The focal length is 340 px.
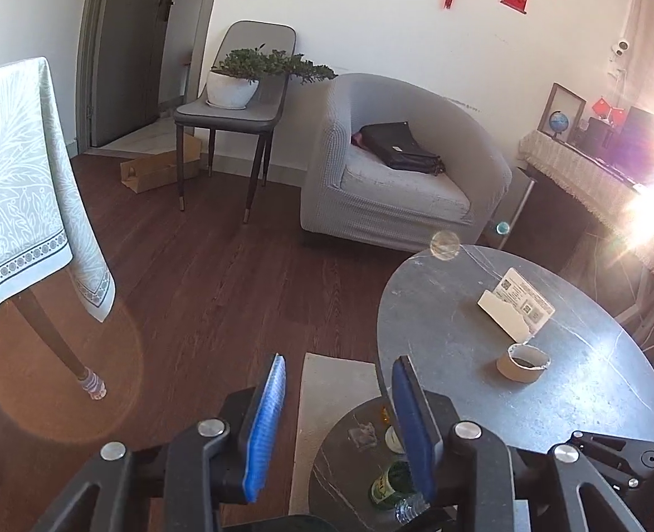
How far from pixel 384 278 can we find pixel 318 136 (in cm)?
58.0

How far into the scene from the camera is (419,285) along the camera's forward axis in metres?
0.381

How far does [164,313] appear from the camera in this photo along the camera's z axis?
91.6 cm

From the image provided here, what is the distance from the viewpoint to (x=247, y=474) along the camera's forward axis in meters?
0.072

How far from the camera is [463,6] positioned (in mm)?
1181

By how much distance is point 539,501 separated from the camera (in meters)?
0.058

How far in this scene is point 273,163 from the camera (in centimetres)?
171.7

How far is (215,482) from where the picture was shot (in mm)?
68

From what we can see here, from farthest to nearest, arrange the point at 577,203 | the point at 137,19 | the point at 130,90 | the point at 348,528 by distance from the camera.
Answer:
1. the point at 130,90
2. the point at 137,19
3. the point at 577,203
4. the point at 348,528

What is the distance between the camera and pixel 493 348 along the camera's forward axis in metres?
0.319

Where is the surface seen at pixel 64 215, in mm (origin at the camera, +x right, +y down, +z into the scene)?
(-375, -75, 381)

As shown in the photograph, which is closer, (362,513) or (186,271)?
(362,513)

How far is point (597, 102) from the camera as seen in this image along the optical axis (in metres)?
1.305

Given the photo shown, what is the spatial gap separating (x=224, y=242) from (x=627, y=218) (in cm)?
149.3

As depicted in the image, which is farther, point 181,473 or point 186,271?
point 186,271

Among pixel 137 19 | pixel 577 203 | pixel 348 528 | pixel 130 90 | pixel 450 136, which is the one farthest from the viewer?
pixel 130 90

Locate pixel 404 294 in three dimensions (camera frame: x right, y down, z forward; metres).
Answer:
(0.083, 0.030, 0.361)

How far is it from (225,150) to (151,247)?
786 millimetres

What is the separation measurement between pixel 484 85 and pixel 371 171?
898 mm

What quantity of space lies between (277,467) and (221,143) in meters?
1.557

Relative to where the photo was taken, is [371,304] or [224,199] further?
[224,199]

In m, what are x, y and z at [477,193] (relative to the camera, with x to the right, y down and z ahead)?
(0.545, -0.266, 1.141)

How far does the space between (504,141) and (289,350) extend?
4.977ft
